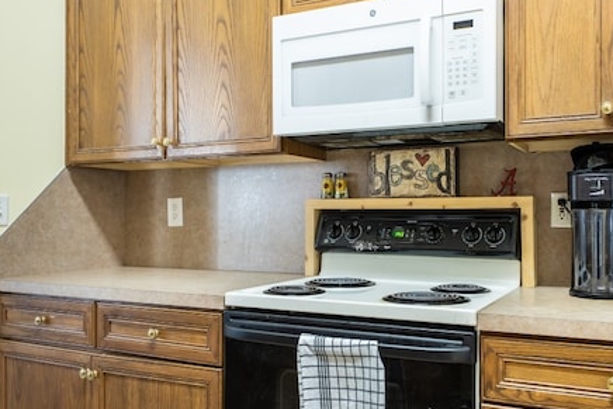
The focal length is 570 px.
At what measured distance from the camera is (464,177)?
196 cm

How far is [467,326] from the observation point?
4.38 ft

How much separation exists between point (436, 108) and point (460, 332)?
2.16 feet

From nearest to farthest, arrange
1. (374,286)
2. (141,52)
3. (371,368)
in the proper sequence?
(371,368)
(374,286)
(141,52)

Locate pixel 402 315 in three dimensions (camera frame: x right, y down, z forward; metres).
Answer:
(0.24, 0.28, 1.40)

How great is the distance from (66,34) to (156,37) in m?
0.49

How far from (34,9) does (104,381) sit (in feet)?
4.91

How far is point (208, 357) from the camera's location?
5.70 ft

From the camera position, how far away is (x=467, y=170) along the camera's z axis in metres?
1.96

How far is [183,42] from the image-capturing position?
2.19 metres

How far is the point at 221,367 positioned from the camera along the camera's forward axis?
1.71 m

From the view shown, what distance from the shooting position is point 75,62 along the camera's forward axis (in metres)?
2.46

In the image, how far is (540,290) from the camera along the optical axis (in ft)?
5.64

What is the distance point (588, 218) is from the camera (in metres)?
1.55

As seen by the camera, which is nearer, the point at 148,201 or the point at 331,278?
the point at 331,278

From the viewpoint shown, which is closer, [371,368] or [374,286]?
[371,368]

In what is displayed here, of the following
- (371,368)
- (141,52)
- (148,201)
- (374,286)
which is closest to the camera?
(371,368)

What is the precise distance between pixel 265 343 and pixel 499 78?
1004 millimetres

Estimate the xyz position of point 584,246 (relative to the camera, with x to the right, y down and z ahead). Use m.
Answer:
(0.79, 0.12, 1.55)

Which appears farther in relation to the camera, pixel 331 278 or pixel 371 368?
pixel 331 278

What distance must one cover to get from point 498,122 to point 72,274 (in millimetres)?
1743

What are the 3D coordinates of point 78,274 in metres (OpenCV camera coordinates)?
(-0.91, 0.28, 2.37)

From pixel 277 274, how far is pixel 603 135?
1302mm
